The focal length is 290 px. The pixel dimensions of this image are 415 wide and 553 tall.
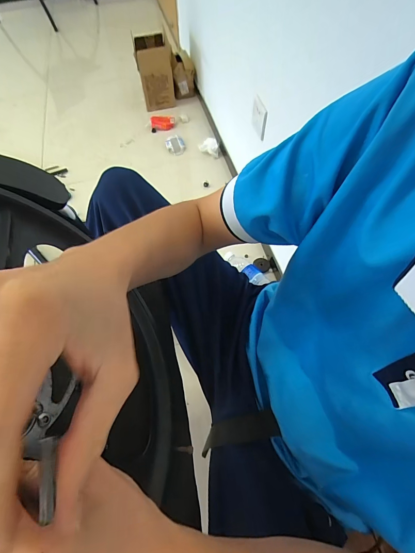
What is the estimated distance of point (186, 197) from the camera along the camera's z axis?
1188 mm

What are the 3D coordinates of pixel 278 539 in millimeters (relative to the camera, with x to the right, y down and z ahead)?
(60, 223, 245)

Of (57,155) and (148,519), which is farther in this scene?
(57,155)

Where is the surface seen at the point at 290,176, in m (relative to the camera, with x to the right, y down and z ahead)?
(0.074, -0.089, 0.269)

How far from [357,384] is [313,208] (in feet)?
0.538

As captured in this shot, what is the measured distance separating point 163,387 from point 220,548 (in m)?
0.202

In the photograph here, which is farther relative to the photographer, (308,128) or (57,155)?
(57,155)

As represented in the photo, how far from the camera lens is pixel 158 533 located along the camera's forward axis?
167mm

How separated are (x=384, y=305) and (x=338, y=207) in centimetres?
8.4

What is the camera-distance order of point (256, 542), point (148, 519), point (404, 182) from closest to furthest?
point (148, 519) < point (404, 182) < point (256, 542)

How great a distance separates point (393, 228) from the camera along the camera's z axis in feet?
0.701

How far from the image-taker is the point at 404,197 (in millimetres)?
208

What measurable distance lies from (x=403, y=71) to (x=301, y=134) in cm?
7.6

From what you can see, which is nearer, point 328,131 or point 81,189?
point 328,131

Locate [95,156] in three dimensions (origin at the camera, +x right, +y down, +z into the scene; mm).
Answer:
(-514, -545, 1336)

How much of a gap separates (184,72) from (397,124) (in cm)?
150.0

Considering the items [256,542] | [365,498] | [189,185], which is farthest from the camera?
[189,185]

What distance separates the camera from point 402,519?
0.232 metres

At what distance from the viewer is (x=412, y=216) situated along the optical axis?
20.5 cm

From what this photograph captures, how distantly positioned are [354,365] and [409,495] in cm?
9.9

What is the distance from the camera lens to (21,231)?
29.8cm

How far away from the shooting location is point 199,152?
124.4cm

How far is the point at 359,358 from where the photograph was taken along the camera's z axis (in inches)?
10.55
